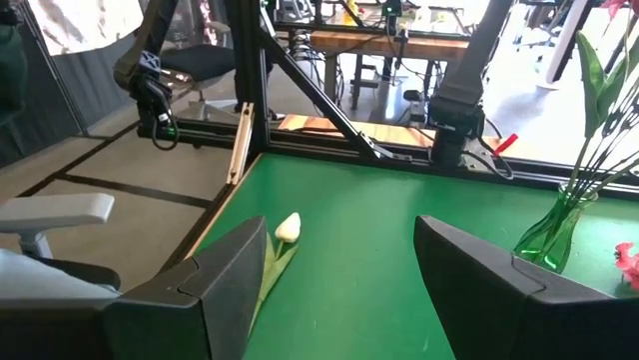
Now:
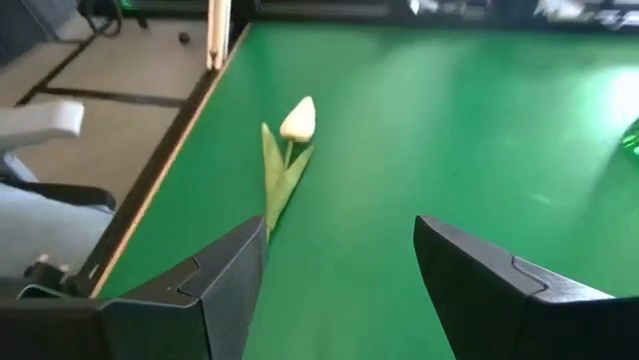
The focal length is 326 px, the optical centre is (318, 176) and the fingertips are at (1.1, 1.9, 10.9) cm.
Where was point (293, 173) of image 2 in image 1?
[281, 263]
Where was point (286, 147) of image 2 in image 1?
[277, 245]
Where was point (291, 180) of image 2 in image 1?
[278, 268]
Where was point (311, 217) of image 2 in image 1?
[290, 296]
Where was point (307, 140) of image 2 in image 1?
[293, 241]
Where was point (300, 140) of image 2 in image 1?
[288, 241]
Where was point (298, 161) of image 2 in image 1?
[285, 255]
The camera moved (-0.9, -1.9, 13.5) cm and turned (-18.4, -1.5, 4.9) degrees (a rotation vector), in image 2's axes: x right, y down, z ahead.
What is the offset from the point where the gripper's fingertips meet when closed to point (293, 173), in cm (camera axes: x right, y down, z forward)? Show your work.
Match in image 1: (281, 263)
Lens distortion: small, but the point shifts too little to triangulate reliably
Estimated depth ≈ 28.7 cm
Right of the camera = (x − centre x) × depth ÷ focal length = (293 − 318) × 28.7 ÷ 326 = -2.2 cm
Down from the camera = (y − centre y) × depth ÷ focal length = (173 − 176) × 28.7 ÷ 326 = -0.3 cm
Offset = (right, down, depth) − fingertips = (-2.2, -0.3, 28.7) − (1.1, 1.9, 10.9) = (-3.3, -2.2, 17.8) cm
Is that point where the fingertips would close? no
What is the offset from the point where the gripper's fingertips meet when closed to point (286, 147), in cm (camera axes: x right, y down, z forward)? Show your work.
Match in image 1: (277, 245)
Lens distortion: small
Without the rotation = (277, 245) rotated by (18.4, 1.5, -4.9) degrees = (288, 142)
Disparity in y = 142 − 147 = -5 px, too small to triangulate
Estimated depth ≈ 30.8 cm
Right of the camera = (x − centre x) × depth ÷ focal length = (286 − 318) × 30.8 ÷ 326 = -3.0 cm
Down from the camera = (y − centre y) × depth ÷ focal length = (147 − 176) × 30.8 ÷ 326 = -2.7 cm
Offset = (right, down, depth) − fingertips = (-3.0, -2.7, 30.8) − (1.1, 1.9, 10.9) = (-4.1, -4.6, 19.9) cm
Is that point where the fingertips would close? no
